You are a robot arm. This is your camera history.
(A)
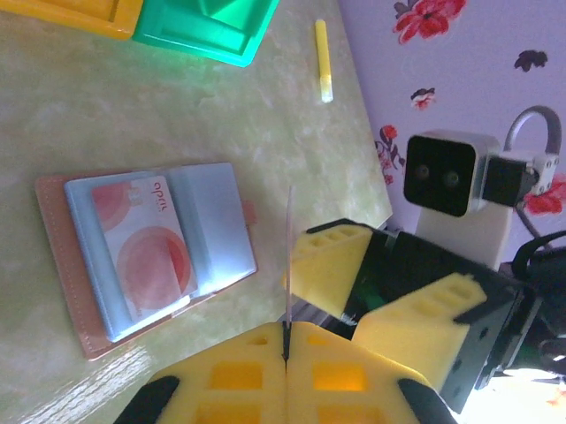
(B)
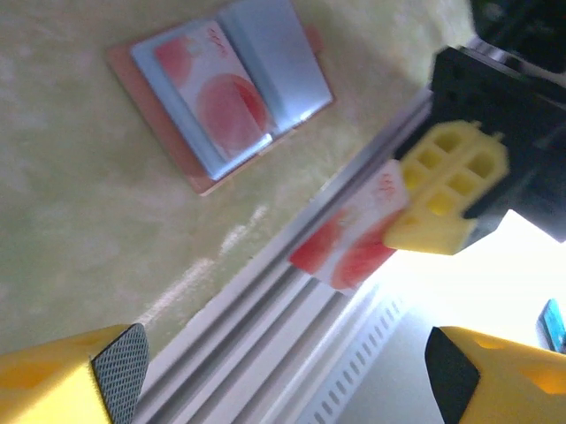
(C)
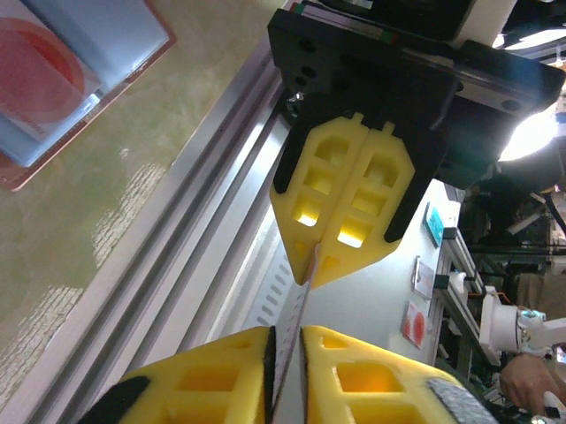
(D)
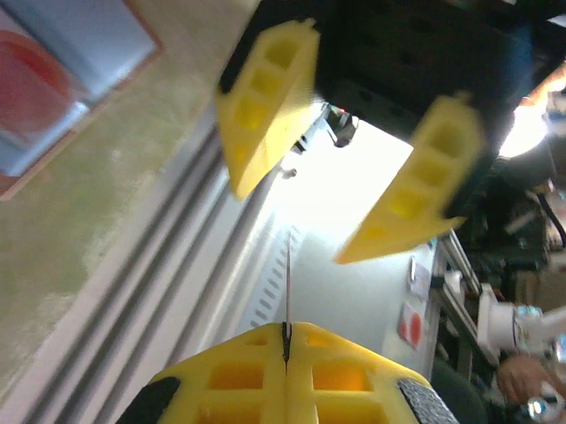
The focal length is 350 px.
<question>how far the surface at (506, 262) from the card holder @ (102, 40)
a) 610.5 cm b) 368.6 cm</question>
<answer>b)</answer>
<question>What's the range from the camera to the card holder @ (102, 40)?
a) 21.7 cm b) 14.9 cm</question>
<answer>a)</answer>
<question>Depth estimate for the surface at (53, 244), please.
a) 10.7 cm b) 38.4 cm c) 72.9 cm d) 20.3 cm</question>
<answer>d)</answer>
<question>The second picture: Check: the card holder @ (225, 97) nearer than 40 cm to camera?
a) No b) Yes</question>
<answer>b)</answer>
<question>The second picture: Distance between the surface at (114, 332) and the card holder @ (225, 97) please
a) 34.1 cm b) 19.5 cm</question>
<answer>b)</answer>
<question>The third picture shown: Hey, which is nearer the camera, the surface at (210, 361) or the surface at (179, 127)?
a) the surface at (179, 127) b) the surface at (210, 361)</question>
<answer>b)</answer>
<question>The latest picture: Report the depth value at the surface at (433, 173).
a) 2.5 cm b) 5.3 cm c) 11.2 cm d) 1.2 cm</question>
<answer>c)</answer>
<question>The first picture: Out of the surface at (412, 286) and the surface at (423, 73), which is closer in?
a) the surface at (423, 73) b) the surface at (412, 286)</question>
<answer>b)</answer>
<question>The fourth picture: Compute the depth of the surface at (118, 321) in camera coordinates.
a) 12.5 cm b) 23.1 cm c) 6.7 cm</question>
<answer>b)</answer>
